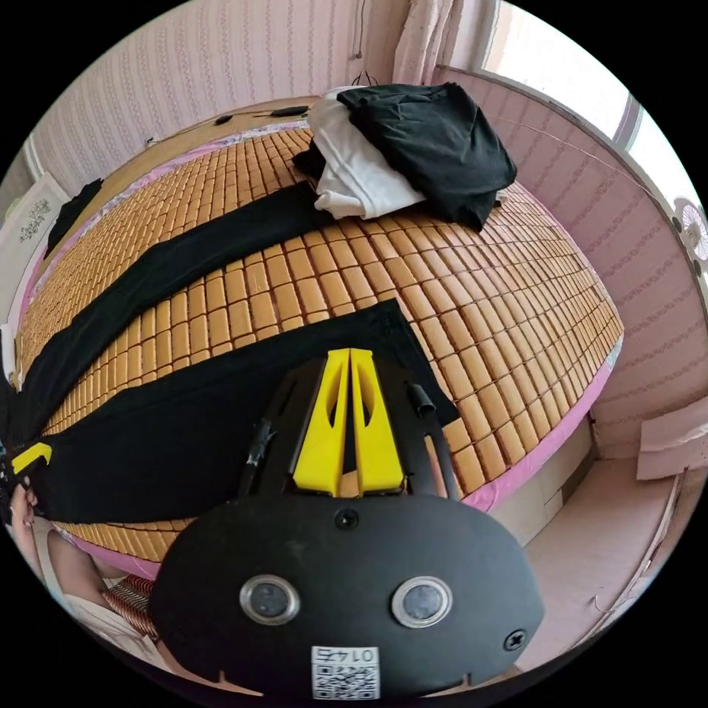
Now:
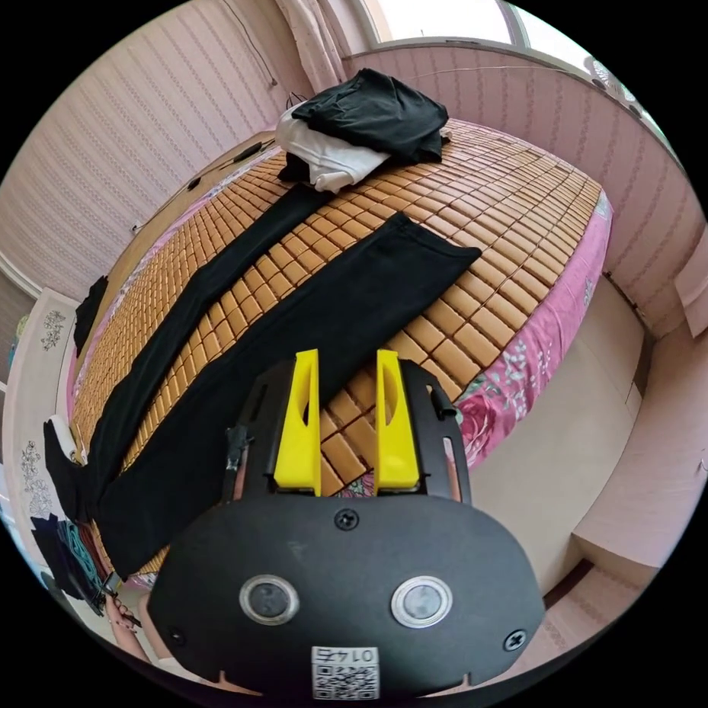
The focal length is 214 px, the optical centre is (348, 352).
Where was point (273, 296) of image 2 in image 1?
[206, 341]
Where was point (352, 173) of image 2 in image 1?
[367, 205]
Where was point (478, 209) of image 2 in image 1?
[490, 328]
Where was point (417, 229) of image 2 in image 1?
[404, 338]
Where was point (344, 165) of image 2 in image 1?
[362, 190]
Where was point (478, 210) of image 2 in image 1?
[488, 330]
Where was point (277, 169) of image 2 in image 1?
[299, 147]
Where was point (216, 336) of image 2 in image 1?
[141, 353]
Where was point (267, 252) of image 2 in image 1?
[224, 267]
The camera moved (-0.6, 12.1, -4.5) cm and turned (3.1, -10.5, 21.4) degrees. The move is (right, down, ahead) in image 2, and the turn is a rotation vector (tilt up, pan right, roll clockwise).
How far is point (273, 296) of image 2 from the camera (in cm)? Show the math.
Match in image 1: (206, 341)
Lens distortion: too large to triangulate
Estimated depth ≈ 26.4 cm
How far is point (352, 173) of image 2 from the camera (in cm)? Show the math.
Match in image 1: (367, 205)
Lens distortion: too large to triangulate
Estimated depth ≈ 27.3 cm
